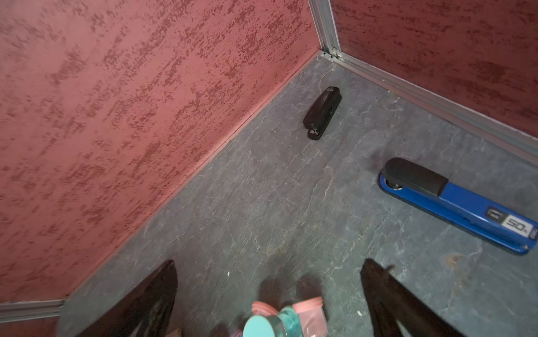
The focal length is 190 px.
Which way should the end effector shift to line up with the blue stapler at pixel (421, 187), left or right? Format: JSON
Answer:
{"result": "right"}
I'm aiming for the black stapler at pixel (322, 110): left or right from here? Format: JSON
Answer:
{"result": "right"}
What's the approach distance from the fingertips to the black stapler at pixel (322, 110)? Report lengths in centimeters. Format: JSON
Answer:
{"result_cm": 31.6}
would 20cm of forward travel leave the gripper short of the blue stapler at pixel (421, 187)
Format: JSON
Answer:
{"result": false}
